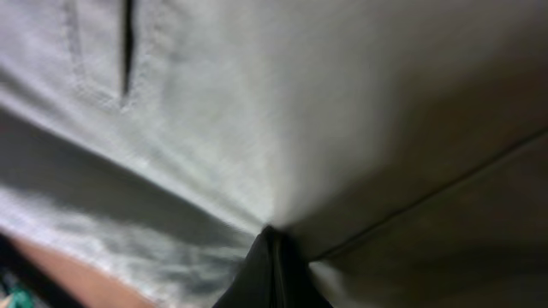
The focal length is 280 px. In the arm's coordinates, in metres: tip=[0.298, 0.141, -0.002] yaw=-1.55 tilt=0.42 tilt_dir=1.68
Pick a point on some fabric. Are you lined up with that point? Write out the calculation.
Fabric: at (256, 101)
Where the gripper would land: (284, 231)
Error right in the image ≈ -0.009 m
Error up in the image ≈ 0.049 m
Image right, in the arm's axes = (cos(yaw), sin(yaw)) = (cos(-1.55), sin(-1.55)) = (0.021, -1.000)
Image up, in the arm's axes = (-sin(yaw), cos(yaw)) = (1.000, 0.021)
Move = error right × image right + error up × image up = -0.009 × (0.021, -1.000) + 0.049 × (1.000, 0.021) = (0.049, 0.010) m
Target = tip + move = (0.298, 0.141) + (0.049, 0.010) = (0.347, 0.151) m
Length of the move = √(0.049² + 0.010²) = 0.050 m
Lined up (within 0.02 m)? 0.050 ≥ 0.02, so no
